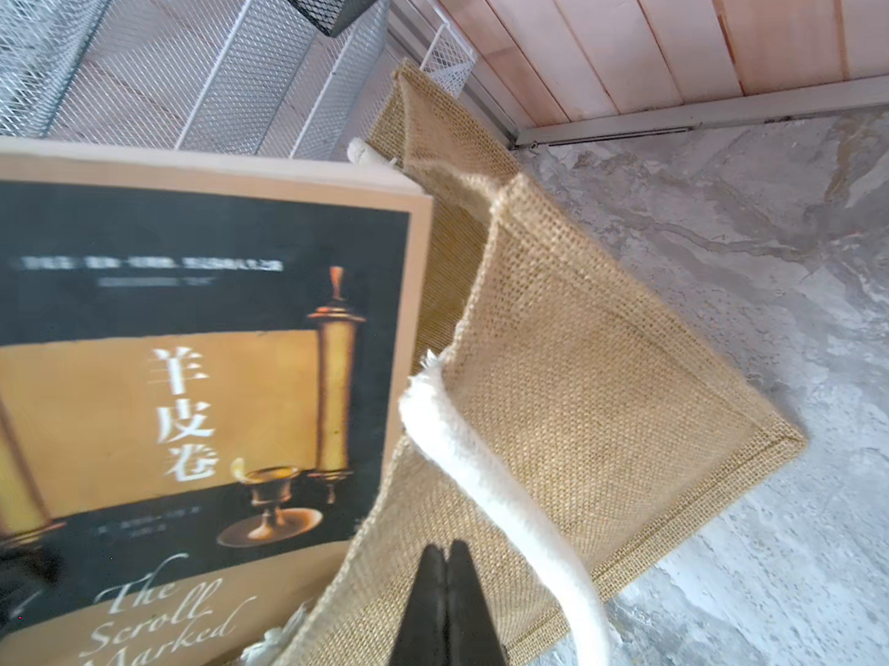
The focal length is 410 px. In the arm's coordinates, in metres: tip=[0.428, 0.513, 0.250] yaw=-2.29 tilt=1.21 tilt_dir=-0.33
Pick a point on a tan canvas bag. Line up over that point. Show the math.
Tan canvas bag: pixel (625, 425)
Spot straight below the gripper: (556, 580)
Gap right in the image ≈ 0.011 m
Gap up in the image ≈ 0.054 m
Image right, in the arm's axes = (cos(yaw), sin(yaw)) = (cos(-2.29), sin(-2.29)) = (-0.659, -0.752)
Image up, in the arm's axes = (-sin(yaw), cos(yaw)) = (0.752, -0.659)
Move = gap right × image right + gap up × image up = 0.011 × (-0.659, -0.752) + 0.054 × (0.752, -0.659) = (0.033, -0.044) m
Target = tip + move = (0.428, 0.513) + (0.033, -0.044) = (0.461, 0.469) m
Length of the move = √(0.033² + (-0.044)²) = 0.055 m
Lined up before the move (within 0.02 m)? 0.055 ≥ 0.02, so no
